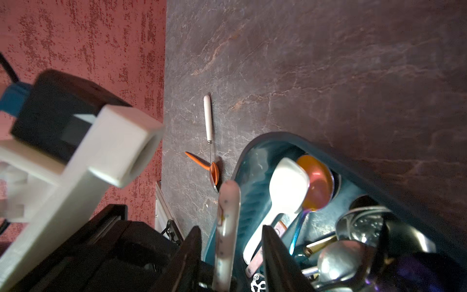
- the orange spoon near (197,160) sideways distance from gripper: 0.08 meters to the left
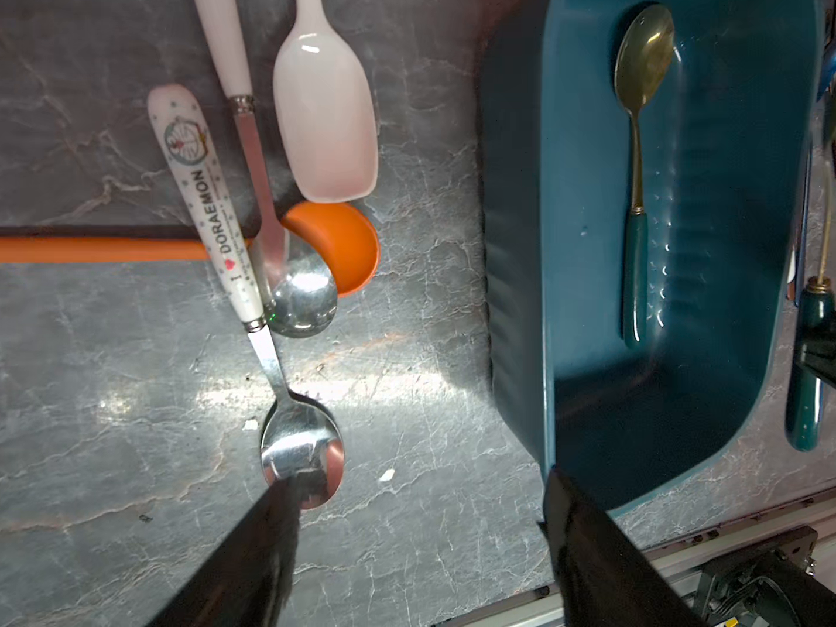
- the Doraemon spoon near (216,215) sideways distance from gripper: 0.07 meters to the left
